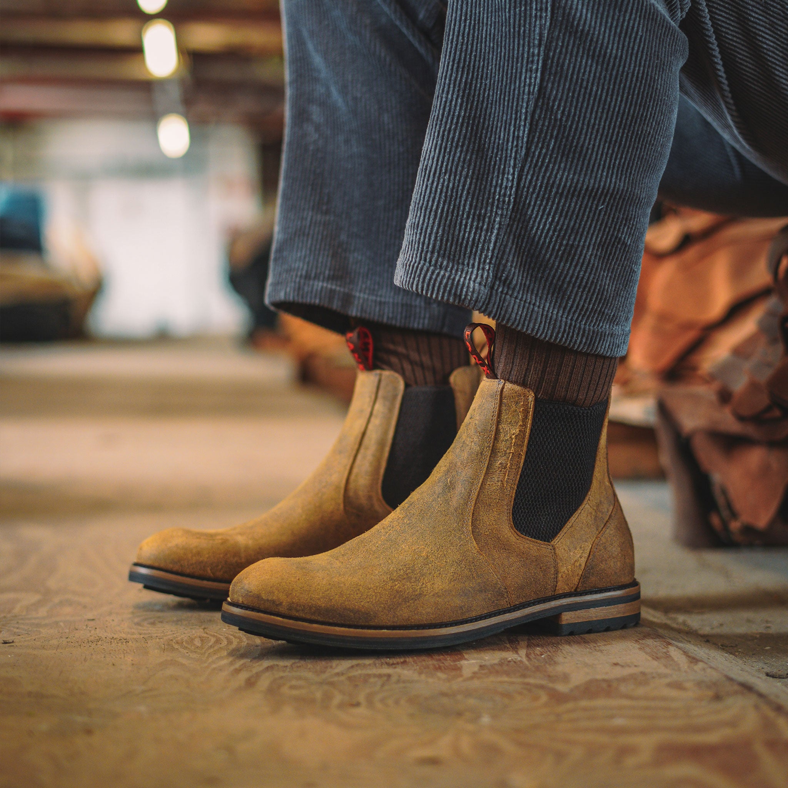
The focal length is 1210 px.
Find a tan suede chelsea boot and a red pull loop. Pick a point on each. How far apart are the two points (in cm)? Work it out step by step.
Tan suede chelsea boot: pixel (454, 555), depth ≈ 86.8 cm
Red pull loop: pixel (475, 352), depth ≈ 89.4 cm
Gap across the image ≈ 14.7 cm
Depth gap = 89.4 - 86.8 = 2.6 cm
Distance = √(gap across the image² + depth gap²) = √(14.7² + 2.6²) = 14.9 cm
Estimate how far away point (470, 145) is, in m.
0.83
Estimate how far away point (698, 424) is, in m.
1.24
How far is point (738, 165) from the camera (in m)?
1.10
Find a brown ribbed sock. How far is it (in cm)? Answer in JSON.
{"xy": [552, 369], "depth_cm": 88.5}
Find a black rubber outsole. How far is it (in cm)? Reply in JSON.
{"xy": [442, 637], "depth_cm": 85.2}
